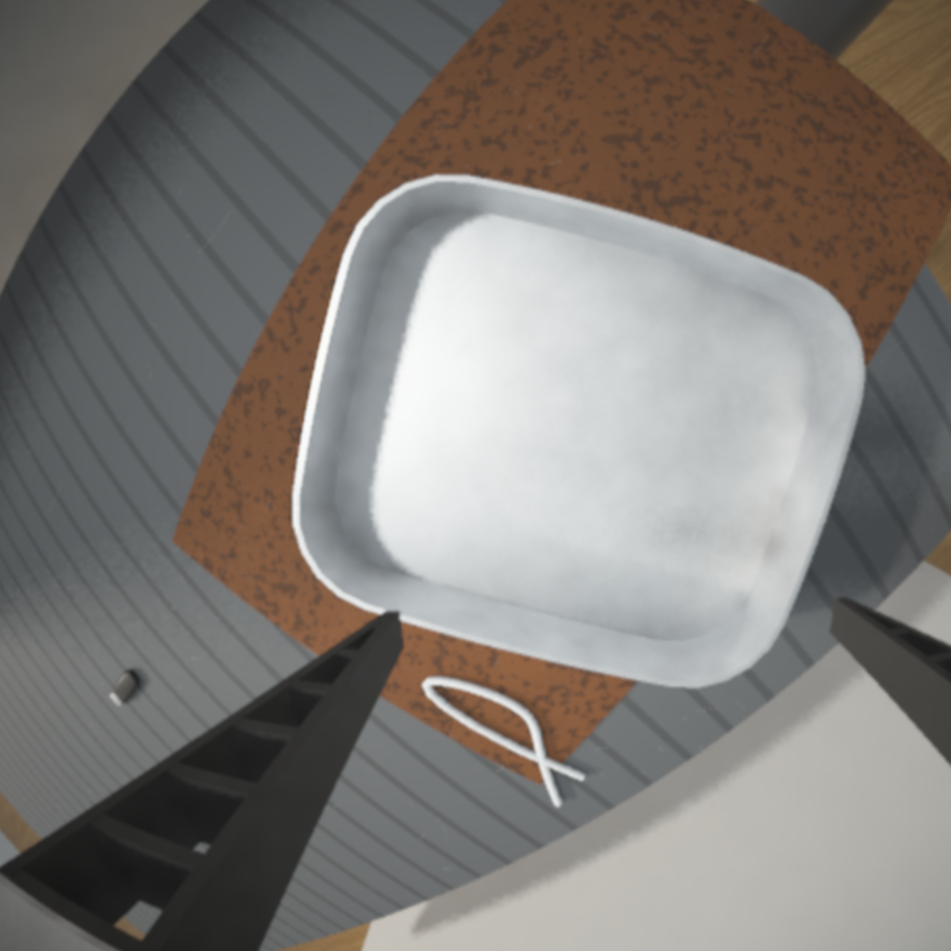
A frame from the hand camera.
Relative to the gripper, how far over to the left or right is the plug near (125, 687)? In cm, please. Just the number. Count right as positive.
-36.7

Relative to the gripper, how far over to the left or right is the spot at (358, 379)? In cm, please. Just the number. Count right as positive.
-12.3

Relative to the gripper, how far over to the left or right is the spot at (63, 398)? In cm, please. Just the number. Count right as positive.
-38.9

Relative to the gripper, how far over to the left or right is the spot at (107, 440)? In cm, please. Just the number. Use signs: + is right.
-33.5

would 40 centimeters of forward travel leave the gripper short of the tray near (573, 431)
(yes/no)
No.

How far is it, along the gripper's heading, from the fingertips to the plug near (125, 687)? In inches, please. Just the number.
6.5

